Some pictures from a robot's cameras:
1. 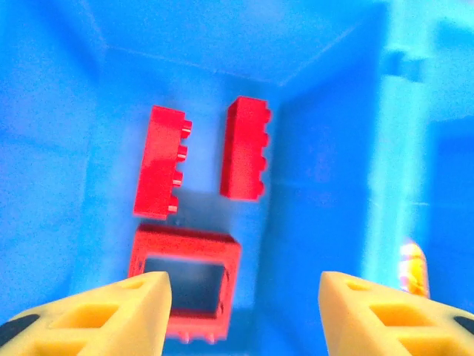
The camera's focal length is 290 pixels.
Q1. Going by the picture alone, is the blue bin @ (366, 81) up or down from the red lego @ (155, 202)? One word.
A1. up

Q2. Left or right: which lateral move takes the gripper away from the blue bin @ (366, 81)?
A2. left

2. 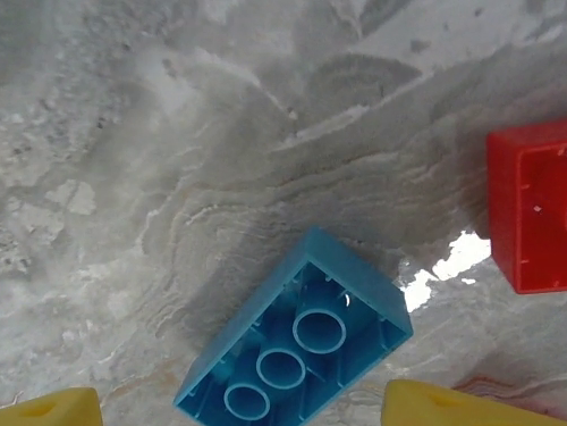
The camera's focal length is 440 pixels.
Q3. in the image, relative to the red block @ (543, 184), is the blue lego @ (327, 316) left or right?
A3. left

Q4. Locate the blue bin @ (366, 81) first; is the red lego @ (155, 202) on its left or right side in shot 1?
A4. left

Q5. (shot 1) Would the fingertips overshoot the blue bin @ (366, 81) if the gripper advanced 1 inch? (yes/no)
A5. no

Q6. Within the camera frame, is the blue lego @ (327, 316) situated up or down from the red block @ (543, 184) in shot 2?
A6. down

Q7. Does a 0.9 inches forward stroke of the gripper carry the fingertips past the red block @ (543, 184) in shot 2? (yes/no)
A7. yes

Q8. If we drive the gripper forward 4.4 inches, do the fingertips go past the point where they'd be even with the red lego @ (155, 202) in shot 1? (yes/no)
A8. yes

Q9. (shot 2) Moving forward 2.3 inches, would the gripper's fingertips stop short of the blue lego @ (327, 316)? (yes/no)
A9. no

